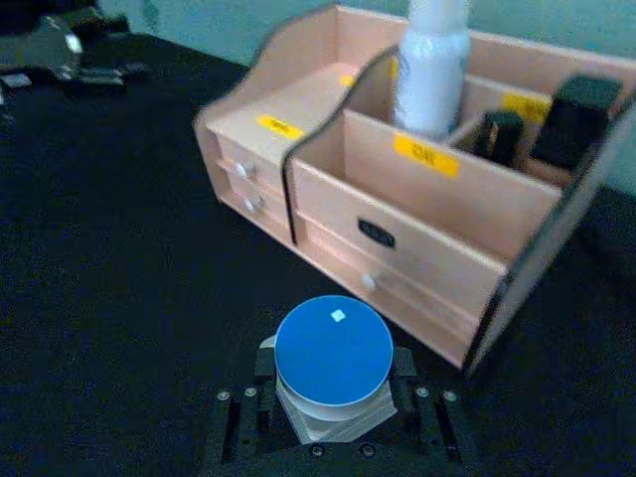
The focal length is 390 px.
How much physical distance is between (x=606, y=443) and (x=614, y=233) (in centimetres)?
18.4

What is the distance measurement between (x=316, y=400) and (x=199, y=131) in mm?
269

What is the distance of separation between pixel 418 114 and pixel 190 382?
23.9cm

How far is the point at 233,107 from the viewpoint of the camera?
35.4cm

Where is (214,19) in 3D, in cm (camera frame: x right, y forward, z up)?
(-16.8, 64.5, 36.5)

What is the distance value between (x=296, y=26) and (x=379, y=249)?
0.775 feet

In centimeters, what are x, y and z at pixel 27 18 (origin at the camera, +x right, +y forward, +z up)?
(-59.1, 79.7, 45.2)

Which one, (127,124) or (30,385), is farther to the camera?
(127,124)

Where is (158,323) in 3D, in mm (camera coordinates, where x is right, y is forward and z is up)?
(-120, 298, -65)

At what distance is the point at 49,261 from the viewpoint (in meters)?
0.354

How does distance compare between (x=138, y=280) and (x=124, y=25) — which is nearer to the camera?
(x=138, y=280)

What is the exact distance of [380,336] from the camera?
154 mm

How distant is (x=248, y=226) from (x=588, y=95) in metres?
0.271

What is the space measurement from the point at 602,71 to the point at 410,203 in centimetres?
15.1

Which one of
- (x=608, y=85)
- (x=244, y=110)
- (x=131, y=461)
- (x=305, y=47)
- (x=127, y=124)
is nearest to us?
(x=608, y=85)

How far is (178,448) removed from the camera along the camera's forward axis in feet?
0.767

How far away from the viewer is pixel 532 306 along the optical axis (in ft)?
0.927

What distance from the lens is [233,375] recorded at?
0.867 ft

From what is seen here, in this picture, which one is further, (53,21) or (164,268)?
(53,21)

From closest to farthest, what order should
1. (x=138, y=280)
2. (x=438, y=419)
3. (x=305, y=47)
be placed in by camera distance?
(x=438, y=419) → (x=138, y=280) → (x=305, y=47)

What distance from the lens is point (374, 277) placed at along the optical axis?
0.289 meters

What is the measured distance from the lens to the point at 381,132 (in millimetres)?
280

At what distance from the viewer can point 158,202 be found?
40.4 centimetres
